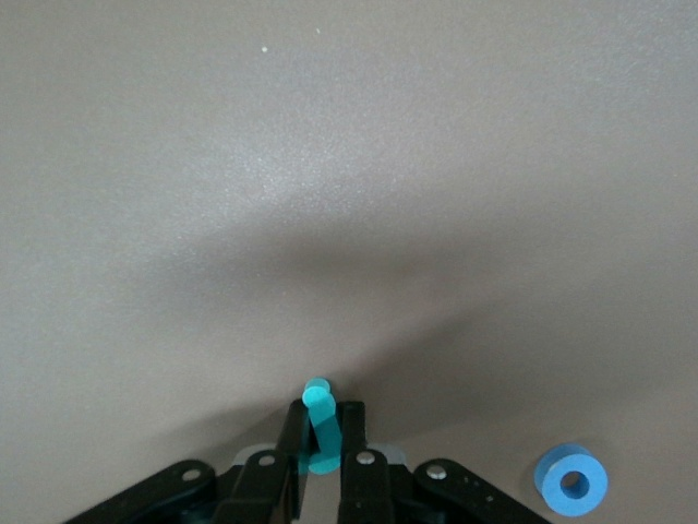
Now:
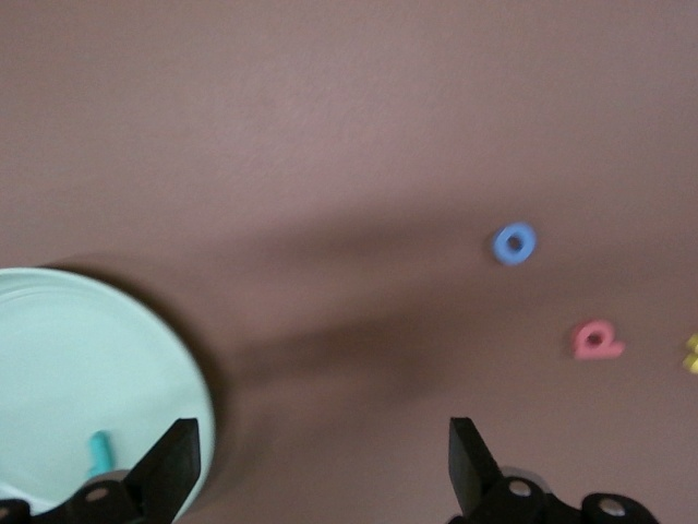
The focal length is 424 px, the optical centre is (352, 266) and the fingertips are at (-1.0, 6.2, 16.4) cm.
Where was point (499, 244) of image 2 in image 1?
[549, 483]
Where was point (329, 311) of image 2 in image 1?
out of view
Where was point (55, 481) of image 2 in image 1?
out of view
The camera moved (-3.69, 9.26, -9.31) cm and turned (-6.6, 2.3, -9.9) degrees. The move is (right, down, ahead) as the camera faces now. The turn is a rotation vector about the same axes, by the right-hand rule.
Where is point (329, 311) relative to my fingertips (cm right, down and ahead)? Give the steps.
Match in image 1: out of view, so can't triangulate
Depth ~ 27.3 cm
Right of the camera = (x - centre x) * depth / focal length = (329 - 352) * 27.3 / 424 = -1.5 cm
Down from the camera = (y - centre y) * depth / focal length = (311 - 266) * 27.3 / 424 = 2.9 cm
From the fingertips = (right, down, depth) - fingertips = (-1.5, 2.9, 27.3) - (-1.0, 6.2, 16.4) = (-0.5, -3.3, 10.9) cm
Between the fingers? no
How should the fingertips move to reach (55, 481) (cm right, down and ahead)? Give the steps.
Match in image 1: out of view, so can't triangulate
Depth ~ 28.2 cm
Right of the camera ~ -20.0 cm
Down from the camera ~ 14.5 cm
From the fingertips = (right, down, depth) - fingertips = (-20.0, 14.5, 28.2) - (-1.0, 6.2, 16.4) = (-19.0, 8.3, 11.8) cm
Between the fingers? no
